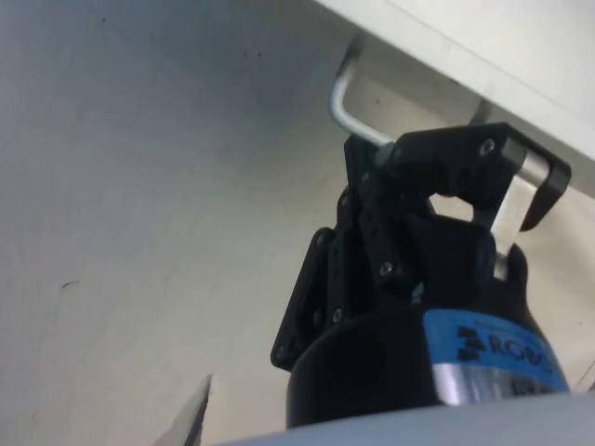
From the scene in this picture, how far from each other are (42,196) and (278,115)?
213 millimetres

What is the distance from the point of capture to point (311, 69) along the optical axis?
50.7 cm

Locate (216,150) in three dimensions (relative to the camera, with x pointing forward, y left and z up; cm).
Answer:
(50.3, 7.4, 7.4)

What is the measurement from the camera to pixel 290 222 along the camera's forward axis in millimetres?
532

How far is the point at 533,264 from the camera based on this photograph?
0.602 m

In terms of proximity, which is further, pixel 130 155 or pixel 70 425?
pixel 70 425

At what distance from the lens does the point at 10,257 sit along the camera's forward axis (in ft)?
1.580

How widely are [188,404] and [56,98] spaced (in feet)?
0.981

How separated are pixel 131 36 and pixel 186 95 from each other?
2.45 inches

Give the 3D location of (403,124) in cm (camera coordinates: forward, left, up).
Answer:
(53.6, -9.9, 10.3)

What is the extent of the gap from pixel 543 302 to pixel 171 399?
40.1cm

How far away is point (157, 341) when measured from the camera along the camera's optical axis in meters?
0.525

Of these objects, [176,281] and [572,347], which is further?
[572,347]

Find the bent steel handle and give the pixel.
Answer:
[340,97]

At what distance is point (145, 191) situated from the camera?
49.6 cm

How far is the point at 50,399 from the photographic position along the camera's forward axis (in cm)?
51.3

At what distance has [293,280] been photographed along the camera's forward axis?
1.783 ft

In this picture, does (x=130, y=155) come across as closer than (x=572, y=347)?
Yes
